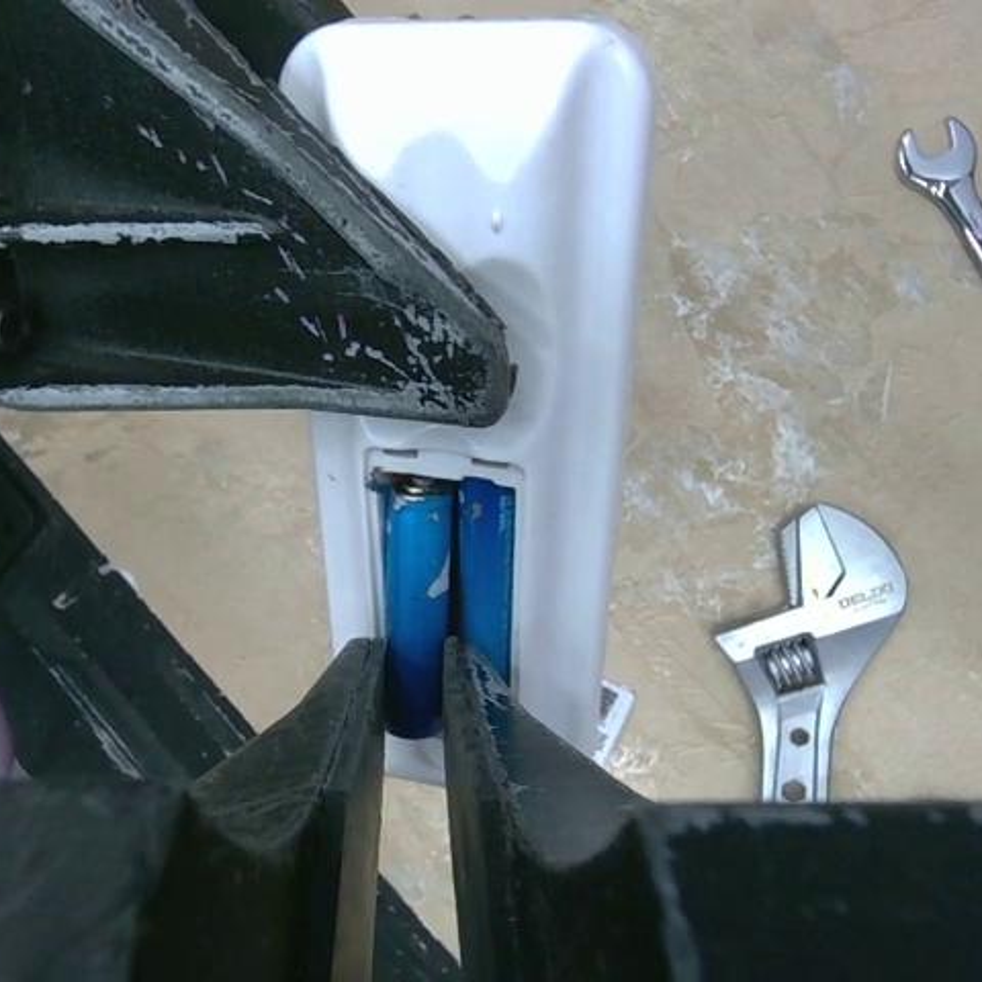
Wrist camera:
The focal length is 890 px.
How much is the width of the small blue cylindrical battery @ 418,500 (cm)?

1.0 centimeters

Which of these is closer to the viewer: the spanner @ 942,174 or the small blue cylindrical battery @ 418,500?
A: the small blue cylindrical battery B: the spanner

A: the small blue cylindrical battery

